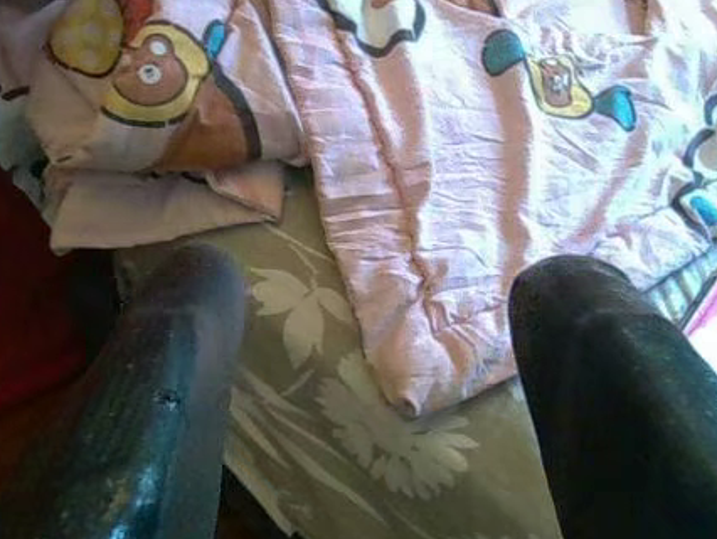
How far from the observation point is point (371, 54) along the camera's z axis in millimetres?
500

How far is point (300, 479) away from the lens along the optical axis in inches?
20.96

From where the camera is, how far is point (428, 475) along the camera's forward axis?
0.44 m

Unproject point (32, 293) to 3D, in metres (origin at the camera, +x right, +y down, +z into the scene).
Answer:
(-0.367, 0.028, 0.749)

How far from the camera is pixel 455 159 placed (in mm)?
493

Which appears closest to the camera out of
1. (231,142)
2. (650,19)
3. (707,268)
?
(231,142)

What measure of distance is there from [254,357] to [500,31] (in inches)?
13.77

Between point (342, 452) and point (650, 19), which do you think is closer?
point (342, 452)

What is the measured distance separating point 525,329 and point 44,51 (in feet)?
1.56

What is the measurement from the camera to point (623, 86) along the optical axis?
0.59 meters

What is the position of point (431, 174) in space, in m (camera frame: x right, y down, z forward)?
(0.051, -0.066, 0.476)

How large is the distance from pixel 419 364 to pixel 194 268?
1.094 feet

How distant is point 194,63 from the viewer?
1.441 feet

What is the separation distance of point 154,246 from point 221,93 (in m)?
0.13

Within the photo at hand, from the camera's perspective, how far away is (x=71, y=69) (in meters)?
0.46

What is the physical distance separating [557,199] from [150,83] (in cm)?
30.0

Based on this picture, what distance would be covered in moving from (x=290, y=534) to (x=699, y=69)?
0.56 meters

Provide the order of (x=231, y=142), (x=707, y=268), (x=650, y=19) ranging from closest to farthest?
(x=231, y=142), (x=707, y=268), (x=650, y=19)

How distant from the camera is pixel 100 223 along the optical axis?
47.6 cm

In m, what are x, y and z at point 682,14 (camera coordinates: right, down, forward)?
(0.354, -0.279, 0.743)

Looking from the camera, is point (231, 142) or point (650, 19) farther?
point (650, 19)

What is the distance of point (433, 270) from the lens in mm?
448

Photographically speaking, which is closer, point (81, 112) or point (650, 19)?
point (81, 112)
